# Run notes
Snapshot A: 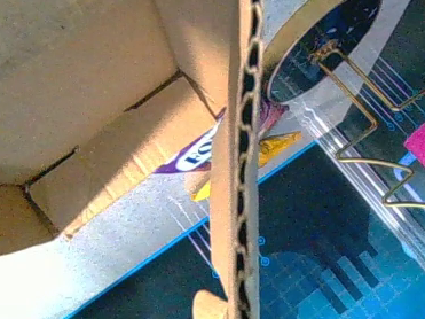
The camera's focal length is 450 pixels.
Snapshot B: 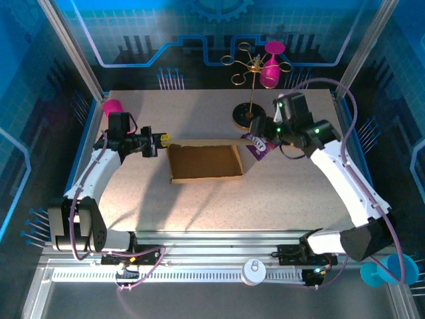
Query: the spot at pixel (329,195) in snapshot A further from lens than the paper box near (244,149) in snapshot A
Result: Yes.
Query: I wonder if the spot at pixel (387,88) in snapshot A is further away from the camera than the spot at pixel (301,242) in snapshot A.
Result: No.
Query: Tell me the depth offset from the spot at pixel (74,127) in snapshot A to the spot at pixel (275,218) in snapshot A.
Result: ~57.2cm.
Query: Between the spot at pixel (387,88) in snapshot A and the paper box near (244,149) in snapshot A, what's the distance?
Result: ~73.4cm.
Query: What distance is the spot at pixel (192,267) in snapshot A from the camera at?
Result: ~86.3cm.
